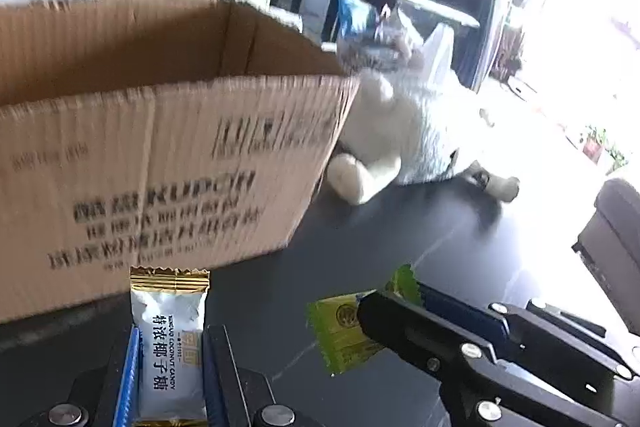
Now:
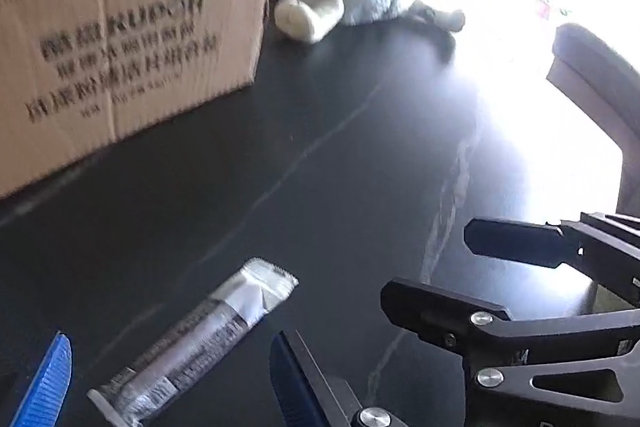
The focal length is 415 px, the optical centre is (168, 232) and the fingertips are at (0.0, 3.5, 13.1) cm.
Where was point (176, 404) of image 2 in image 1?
out of view
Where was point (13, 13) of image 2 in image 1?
[48, 177]
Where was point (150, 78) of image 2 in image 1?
[181, 243]
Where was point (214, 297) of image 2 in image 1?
out of view
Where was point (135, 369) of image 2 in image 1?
out of view
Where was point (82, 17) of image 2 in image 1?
[121, 187]
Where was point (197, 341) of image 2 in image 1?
out of view
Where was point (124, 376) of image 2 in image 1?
out of view
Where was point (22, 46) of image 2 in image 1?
[53, 207]
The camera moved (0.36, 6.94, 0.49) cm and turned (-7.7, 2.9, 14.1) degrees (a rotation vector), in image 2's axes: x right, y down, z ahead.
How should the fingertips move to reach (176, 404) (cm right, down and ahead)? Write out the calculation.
Same point in image 1: out of view, so can't triangulate
Depth ~ 17.6 cm
Right of the camera ~ 0.3 cm
Down from the camera ~ 7.8 cm
Offset = (right, down, depth) - fingertips = (0.3, 7.8, 17.6) - (0.0, 3.5, 13.1) = (0.3, 4.3, 4.5) cm
Is that point where the fingertips would close? no
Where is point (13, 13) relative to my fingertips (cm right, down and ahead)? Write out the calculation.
Same point in image 1: (48, 177)
Lens distortion: too large to triangulate
Depth ~ 16.5 cm
Right of the camera ~ -7.2 cm
Down from the camera ~ -10.2 cm
Offset = (right, down, depth) - fingertips = (-7.2, -10.2, 16.5) - (0.0, 3.5, 13.1) = (-7.2, -13.7, 3.4) cm
Is that point where the fingertips would close? no
